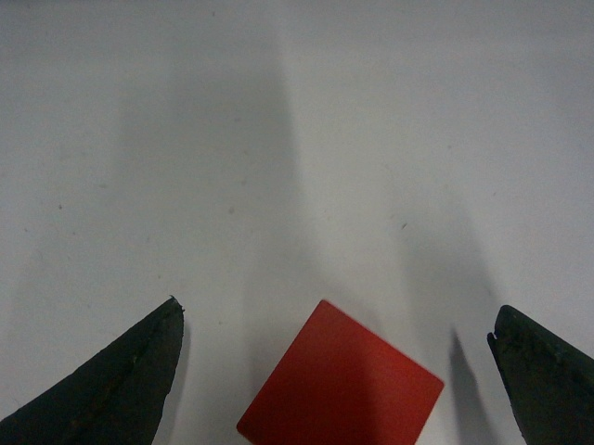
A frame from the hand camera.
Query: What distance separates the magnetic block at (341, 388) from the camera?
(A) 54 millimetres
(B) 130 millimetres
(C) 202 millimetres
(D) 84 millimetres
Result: (D)
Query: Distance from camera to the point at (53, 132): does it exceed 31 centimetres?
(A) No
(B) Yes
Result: (A)
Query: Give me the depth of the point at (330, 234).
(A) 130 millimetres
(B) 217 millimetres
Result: (A)
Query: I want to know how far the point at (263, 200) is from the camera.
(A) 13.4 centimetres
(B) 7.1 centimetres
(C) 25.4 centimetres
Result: (A)
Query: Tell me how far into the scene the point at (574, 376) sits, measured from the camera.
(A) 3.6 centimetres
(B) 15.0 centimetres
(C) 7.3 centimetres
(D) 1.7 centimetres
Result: (C)
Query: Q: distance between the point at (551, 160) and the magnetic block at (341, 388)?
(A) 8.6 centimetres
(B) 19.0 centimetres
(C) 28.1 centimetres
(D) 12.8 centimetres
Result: (D)
